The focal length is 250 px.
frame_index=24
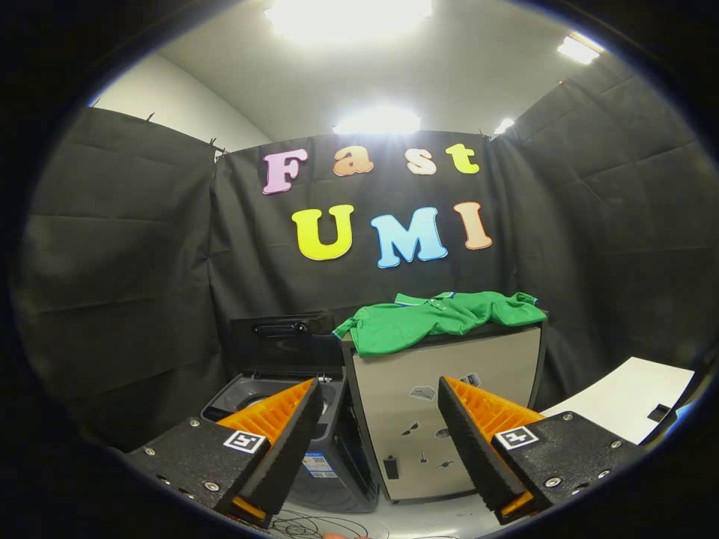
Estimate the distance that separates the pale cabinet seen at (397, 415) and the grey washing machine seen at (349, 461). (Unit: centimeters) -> 33.5
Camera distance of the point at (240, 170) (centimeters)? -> 118.2
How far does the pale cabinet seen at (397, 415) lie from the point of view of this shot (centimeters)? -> 42.3
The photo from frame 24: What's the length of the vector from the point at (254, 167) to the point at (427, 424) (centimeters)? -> 153.5
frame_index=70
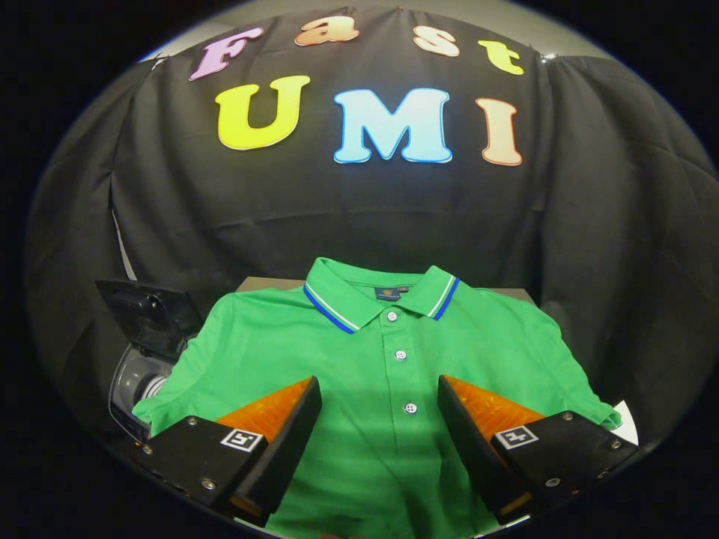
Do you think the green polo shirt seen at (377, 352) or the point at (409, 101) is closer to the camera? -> green polo shirt seen at (377, 352)
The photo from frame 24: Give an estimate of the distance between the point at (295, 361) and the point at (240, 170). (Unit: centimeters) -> 120.1
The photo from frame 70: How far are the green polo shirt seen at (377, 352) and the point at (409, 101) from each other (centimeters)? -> 75.7
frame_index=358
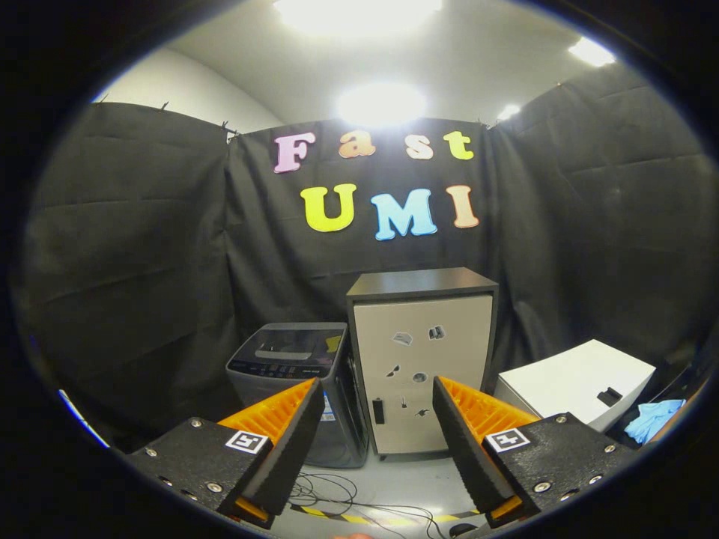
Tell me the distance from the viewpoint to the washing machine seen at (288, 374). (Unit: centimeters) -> 64.3
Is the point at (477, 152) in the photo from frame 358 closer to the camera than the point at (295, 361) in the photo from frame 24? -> No.
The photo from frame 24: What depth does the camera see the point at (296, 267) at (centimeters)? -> 119.1
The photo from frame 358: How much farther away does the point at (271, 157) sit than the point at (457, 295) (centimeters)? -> 73.3
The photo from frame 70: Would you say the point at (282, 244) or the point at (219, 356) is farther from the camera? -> point at (282, 244)
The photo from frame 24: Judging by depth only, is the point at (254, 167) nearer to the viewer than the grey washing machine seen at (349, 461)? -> No.
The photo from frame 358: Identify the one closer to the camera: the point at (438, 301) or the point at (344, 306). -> point at (438, 301)
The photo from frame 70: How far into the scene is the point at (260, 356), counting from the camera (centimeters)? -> 19.1
